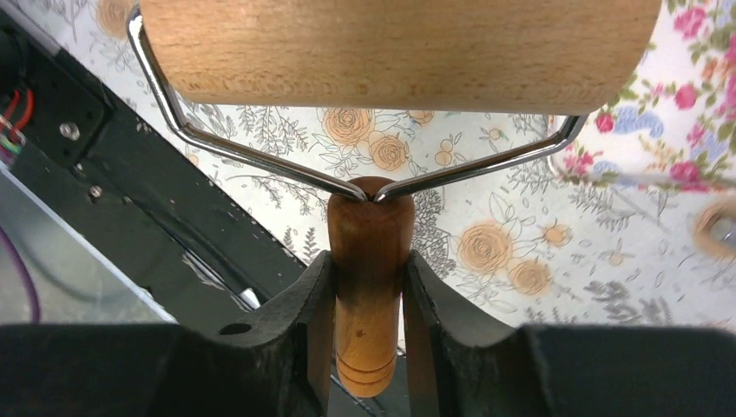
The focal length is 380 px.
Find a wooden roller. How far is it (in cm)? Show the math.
Pixel: (474, 56)
Opposite edges: (157, 57), (640, 57)
Size in pixels = 640 - 157 = 483 px
Actual size ≈ 9.3 cm
Depth = focal length · actual size / size in pixels = 380 · 9.3 / 483 = 7.3 cm
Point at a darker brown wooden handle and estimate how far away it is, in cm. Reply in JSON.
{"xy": [369, 226], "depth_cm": 11.4}
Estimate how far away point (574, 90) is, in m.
0.074
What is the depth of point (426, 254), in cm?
30.2
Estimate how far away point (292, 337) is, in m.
0.068
